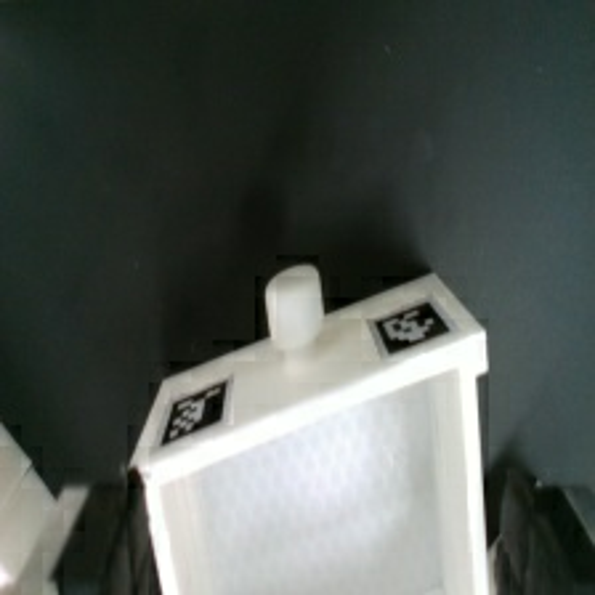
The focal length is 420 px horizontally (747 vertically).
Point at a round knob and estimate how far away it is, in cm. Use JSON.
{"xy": [293, 304], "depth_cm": 13.5}
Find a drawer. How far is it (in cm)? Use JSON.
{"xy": [346, 378], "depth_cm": 13.2}
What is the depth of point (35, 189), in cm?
15.2
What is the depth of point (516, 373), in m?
0.17
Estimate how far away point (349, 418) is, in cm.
17.0
